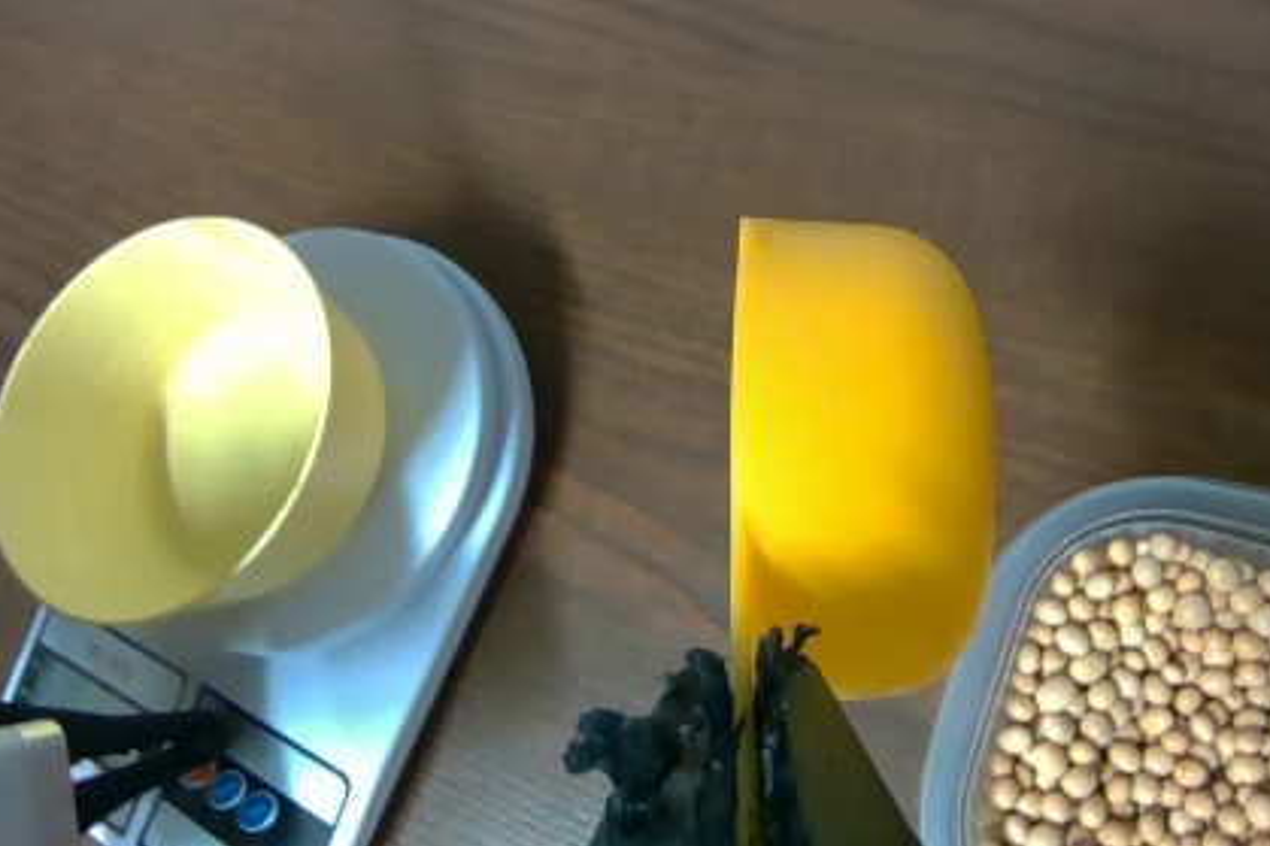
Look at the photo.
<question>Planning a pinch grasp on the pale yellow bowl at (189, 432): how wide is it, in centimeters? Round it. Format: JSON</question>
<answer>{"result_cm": 12}</answer>
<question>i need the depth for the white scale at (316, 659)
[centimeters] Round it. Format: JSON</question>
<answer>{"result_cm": 31}</answer>
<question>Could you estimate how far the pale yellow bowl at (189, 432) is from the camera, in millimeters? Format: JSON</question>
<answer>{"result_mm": 324}</answer>
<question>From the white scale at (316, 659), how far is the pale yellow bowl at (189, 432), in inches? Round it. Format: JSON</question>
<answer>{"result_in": 3}</answer>
